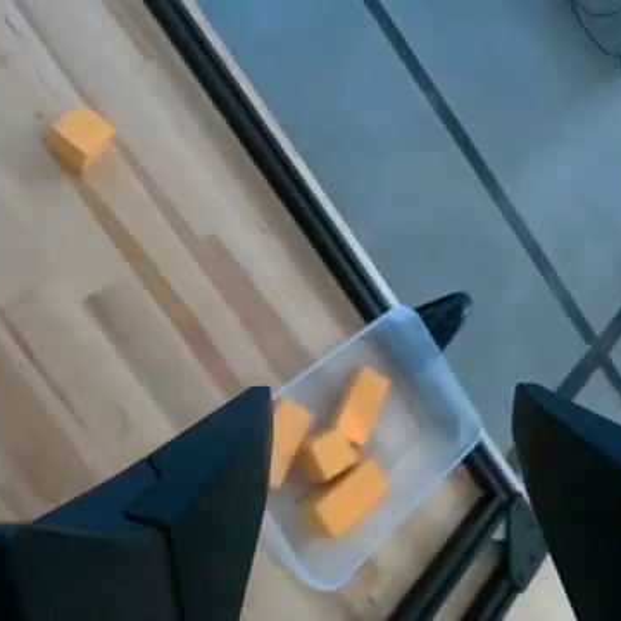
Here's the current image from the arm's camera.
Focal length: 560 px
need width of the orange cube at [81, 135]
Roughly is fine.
4 cm
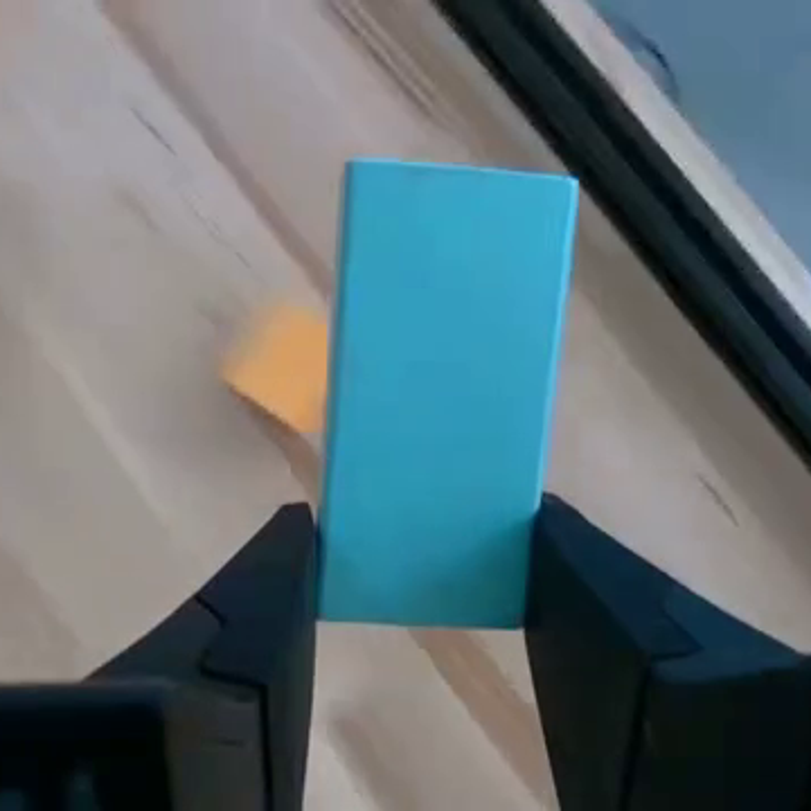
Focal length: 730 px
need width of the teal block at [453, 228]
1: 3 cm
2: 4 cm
1
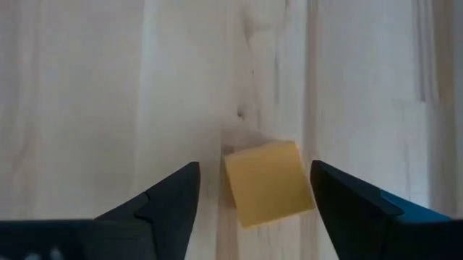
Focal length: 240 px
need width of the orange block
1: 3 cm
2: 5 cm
1
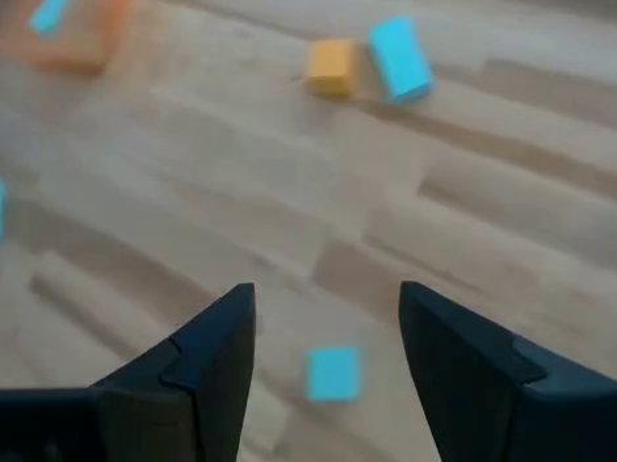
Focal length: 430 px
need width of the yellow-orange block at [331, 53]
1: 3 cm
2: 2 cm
1
